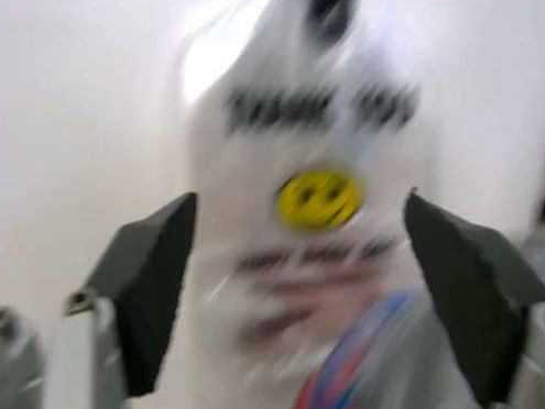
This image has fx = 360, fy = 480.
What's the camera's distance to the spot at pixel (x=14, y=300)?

375 millimetres

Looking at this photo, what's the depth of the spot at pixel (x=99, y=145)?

373 millimetres

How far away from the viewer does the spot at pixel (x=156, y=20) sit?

367 millimetres

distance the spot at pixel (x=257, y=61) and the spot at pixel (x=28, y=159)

244 millimetres

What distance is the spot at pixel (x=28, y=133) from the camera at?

347 millimetres

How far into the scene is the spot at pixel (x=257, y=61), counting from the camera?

389 millimetres

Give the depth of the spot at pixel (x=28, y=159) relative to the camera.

351 millimetres

